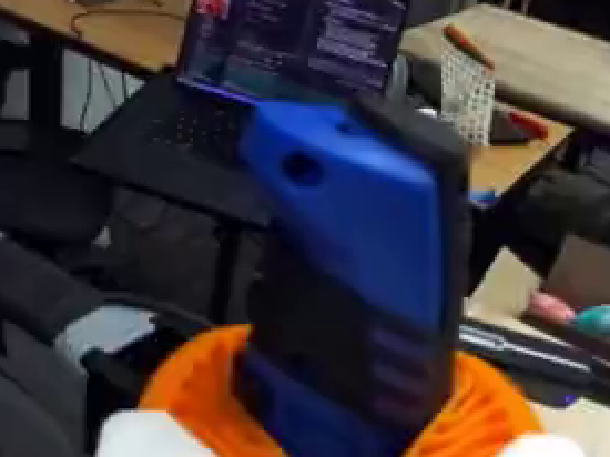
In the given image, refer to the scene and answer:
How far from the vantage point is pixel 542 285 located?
1135mm

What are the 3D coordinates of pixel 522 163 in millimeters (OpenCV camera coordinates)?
(417, -125, 1557)

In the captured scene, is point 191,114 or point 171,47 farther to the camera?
point 171,47

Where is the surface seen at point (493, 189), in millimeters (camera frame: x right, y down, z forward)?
(327, -67, 1407)

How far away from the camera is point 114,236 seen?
246.6cm

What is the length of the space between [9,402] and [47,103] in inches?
74.98

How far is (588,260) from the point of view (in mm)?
1137

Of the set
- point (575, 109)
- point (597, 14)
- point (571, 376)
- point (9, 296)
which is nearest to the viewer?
point (571, 376)

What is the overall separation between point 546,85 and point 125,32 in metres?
1.06

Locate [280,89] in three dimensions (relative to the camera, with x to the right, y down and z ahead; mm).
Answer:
(-33, -193, 1151)

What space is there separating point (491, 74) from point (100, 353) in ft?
3.98

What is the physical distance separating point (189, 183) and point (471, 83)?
0.70 metres

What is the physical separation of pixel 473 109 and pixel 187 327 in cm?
121.2

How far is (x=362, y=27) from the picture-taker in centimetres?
111.2

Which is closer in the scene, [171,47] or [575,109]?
[171,47]

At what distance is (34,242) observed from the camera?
167.6cm

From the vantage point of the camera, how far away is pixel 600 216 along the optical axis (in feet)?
8.52

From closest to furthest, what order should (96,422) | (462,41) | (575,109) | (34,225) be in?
(96,422) < (462,41) < (34,225) < (575,109)

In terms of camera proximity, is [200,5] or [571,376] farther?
[200,5]

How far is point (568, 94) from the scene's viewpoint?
2096 mm

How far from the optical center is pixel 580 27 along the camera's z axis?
358.1cm

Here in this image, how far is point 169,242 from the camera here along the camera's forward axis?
8.221 feet

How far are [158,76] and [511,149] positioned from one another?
0.74 metres
